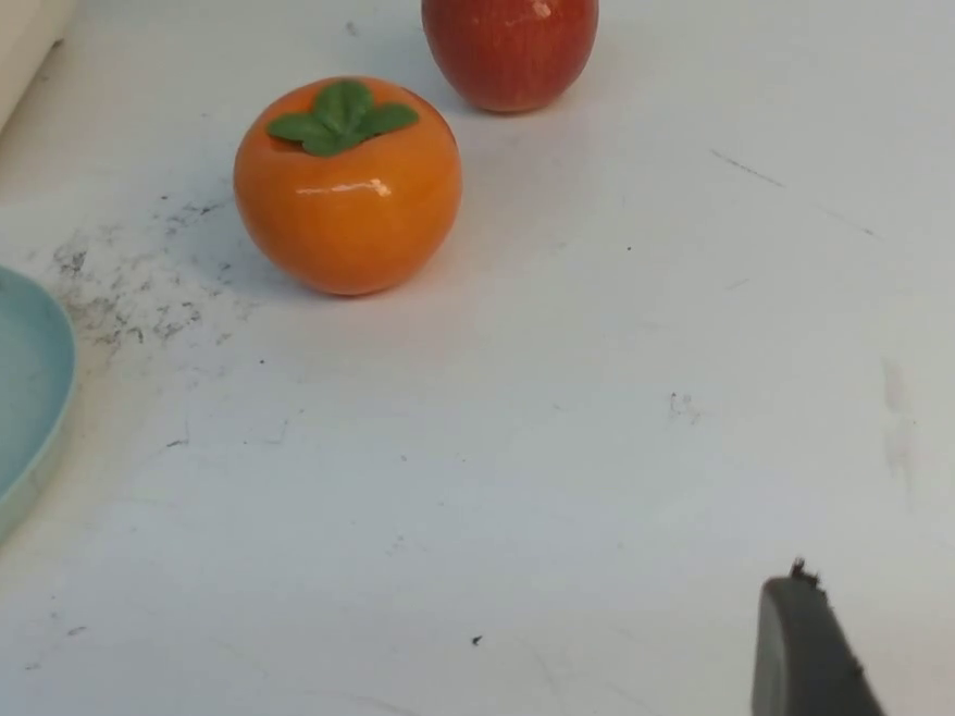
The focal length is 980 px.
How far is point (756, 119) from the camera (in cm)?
45.7
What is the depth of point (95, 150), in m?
0.470
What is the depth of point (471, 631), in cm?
26.2
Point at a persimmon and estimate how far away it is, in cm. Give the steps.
Location: (348, 164)
Opposite edges: (256, 121), (442, 242)
Apparent size = sqrt((442 - 256)**2 + (242 - 121)**2) = 222 px
Physical size ~ 8.0 cm
Distance from the camera = focal length * physical size / apparent size = 980 * 8.0 / 222 = 35.3 cm
